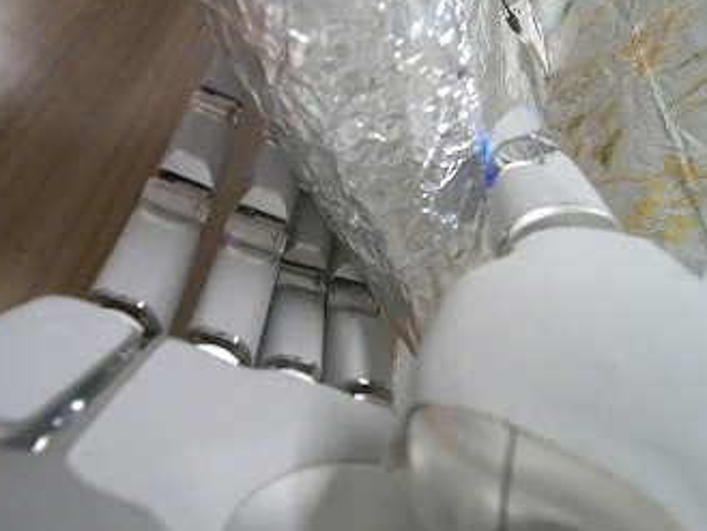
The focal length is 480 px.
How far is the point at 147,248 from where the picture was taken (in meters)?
0.099

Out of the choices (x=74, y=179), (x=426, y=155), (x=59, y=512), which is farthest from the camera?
(x=74, y=179)

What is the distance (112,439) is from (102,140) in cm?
15.9

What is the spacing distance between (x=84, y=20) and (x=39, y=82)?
0.040 m

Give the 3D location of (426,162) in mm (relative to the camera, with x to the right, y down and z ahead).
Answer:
(15, -20, 100)

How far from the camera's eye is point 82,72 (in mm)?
187

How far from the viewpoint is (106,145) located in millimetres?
186

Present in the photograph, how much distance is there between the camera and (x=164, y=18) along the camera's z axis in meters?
0.230

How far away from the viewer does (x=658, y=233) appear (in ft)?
1.609

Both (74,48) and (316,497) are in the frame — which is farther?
(74,48)

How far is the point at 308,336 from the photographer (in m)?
0.116

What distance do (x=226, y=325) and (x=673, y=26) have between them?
0.678 metres

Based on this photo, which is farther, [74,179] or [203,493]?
[74,179]

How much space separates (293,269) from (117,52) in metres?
0.146

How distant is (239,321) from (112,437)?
1.83 inches

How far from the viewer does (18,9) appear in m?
0.173

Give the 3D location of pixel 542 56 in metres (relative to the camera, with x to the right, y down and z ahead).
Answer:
(0.301, -0.310, 0.780)

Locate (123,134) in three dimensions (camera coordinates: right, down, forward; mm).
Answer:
(-96, -51, 194)

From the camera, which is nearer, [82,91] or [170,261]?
[170,261]

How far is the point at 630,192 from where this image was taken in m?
0.534

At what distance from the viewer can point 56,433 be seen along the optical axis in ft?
0.191

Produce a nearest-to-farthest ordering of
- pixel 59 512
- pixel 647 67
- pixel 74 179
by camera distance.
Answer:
pixel 59 512
pixel 74 179
pixel 647 67
